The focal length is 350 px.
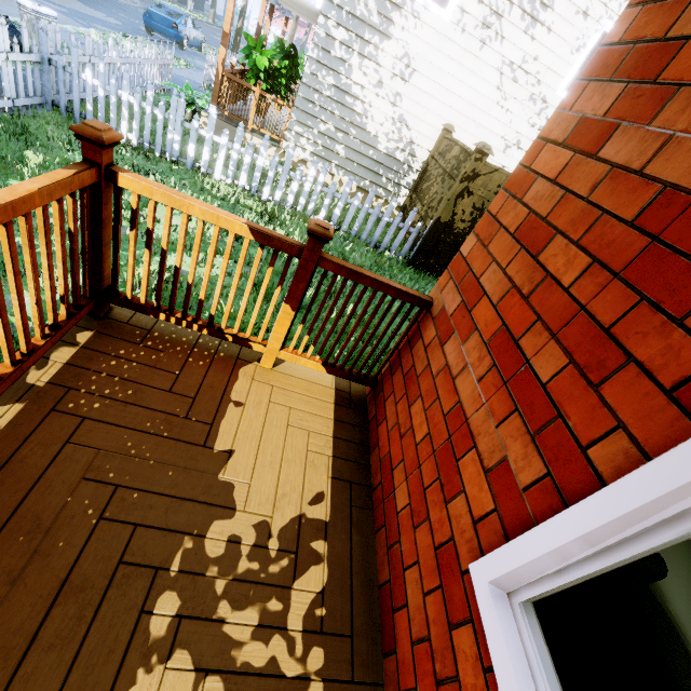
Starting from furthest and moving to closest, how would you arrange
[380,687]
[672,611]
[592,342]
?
[672,611], [380,687], [592,342]

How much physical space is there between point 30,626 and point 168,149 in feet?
23.1

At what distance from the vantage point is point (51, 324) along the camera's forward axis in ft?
5.74

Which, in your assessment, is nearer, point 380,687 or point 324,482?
point 380,687

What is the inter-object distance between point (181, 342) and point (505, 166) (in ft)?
32.1

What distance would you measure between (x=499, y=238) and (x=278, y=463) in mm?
1665

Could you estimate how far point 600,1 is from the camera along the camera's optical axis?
23.4 feet

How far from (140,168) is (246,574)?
611cm

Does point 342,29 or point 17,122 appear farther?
point 342,29

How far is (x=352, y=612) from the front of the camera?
1.56 meters

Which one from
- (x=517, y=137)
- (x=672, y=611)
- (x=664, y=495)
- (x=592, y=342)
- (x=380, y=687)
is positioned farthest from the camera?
(x=517, y=137)

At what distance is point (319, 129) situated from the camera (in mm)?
8523

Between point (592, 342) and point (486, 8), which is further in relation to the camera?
point (486, 8)

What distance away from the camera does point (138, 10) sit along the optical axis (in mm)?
21625

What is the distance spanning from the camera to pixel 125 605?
1274mm

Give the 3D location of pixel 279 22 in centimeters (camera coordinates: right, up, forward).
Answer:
(-1413, 6879, 7350)

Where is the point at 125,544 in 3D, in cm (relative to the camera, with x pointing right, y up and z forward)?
(-89, -81, 140)

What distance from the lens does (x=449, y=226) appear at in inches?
274

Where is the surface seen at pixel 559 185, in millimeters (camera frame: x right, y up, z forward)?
(879, 658, 1417)

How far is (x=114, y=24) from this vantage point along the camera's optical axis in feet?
49.2

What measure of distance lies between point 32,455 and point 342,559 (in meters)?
1.48

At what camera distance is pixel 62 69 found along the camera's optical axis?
18.0ft

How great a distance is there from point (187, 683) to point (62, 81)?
8071 millimetres
